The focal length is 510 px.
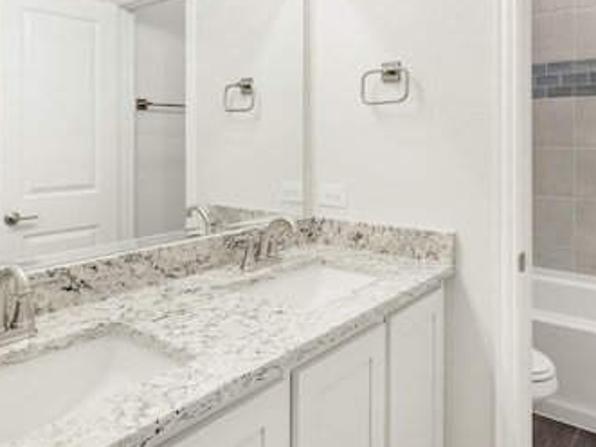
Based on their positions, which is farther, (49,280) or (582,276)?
(582,276)

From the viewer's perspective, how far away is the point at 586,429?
2.44 meters

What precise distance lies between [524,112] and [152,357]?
47.7 inches

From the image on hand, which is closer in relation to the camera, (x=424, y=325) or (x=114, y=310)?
(x=114, y=310)

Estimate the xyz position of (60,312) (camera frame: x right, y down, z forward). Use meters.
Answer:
(-0.54, 0.20, 1.20)

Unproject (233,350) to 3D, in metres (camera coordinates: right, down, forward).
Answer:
(-0.12, 0.24, 1.02)

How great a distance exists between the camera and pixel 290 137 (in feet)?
6.30

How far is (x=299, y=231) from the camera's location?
195 centimetres

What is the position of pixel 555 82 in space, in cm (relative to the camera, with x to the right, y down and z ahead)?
(152, -84, 292)

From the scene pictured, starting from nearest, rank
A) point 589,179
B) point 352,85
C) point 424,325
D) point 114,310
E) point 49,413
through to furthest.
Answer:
1. point 49,413
2. point 114,310
3. point 424,325
4. point 352,85
5. point 589,179

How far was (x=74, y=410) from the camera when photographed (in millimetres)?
1056

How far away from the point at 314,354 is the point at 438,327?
65 cm

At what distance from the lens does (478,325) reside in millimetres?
1652

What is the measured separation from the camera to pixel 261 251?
5.51 ft

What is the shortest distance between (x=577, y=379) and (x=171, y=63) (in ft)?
7.40

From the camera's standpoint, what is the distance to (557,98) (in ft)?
9.61

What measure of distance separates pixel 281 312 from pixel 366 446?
39 cm

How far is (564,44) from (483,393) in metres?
2.21

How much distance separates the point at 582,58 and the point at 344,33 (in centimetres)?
179

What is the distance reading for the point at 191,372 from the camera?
92 centimetres

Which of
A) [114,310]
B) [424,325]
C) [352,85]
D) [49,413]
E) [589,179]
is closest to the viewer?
[49,413]

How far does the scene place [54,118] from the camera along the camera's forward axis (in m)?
1.22
